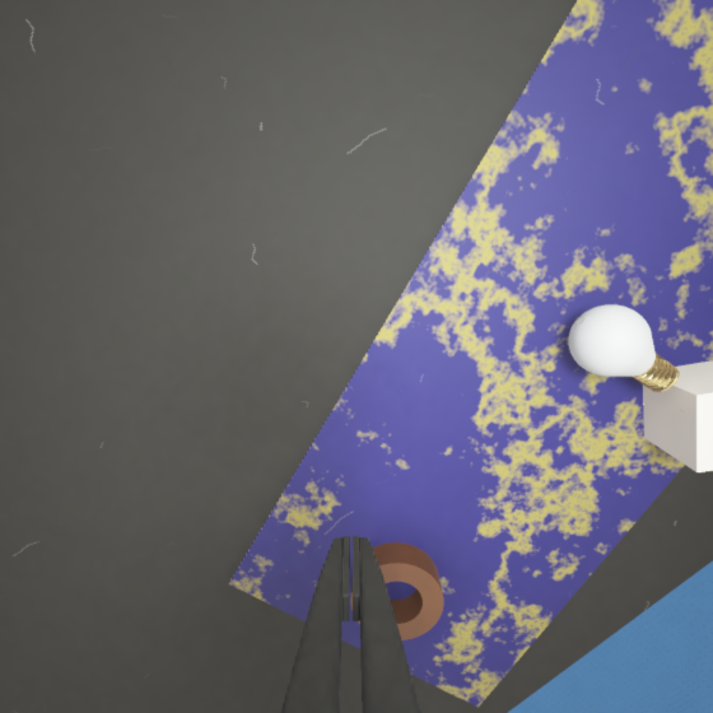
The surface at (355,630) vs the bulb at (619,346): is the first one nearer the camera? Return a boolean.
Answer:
false
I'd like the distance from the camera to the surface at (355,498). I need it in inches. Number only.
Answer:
10.5
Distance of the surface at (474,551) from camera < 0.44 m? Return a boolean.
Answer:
true
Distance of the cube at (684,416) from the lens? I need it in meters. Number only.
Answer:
0.213
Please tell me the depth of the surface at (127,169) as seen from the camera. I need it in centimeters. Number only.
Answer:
22.7
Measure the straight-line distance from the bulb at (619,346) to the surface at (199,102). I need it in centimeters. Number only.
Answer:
24.7
